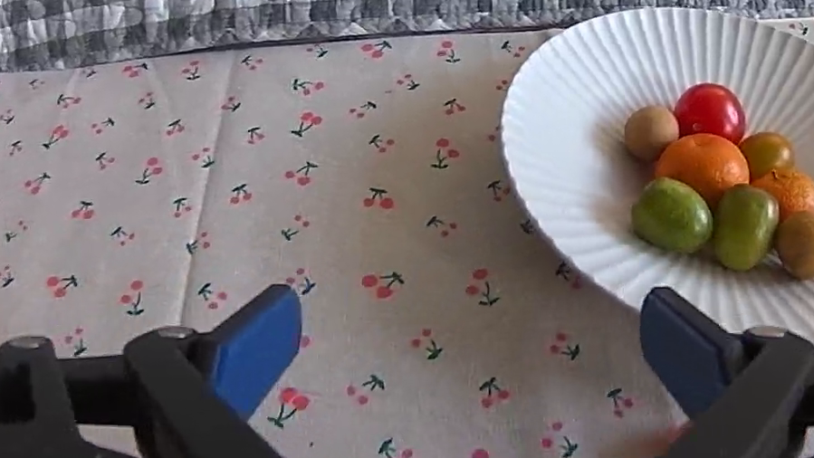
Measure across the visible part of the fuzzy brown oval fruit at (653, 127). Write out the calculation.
Physical size ≈ 2.7 cm
Endpoints: (628, 151), (670, 111)
Size in the image = √((670 − 628)² + (151 − 111)²) = 58 px
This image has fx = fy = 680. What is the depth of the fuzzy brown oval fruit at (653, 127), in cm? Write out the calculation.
Depth = focal length × physical size / size in the image = 680 × 2.7 / 58 = 31.7 cm
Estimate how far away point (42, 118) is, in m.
0.348
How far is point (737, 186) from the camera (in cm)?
26.5
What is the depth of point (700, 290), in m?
0.247
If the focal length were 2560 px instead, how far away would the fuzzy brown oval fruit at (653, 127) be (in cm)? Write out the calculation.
Depth = focal length × physical size / size in the image = 2560 × 2.7 / 58 = 119.2 cm
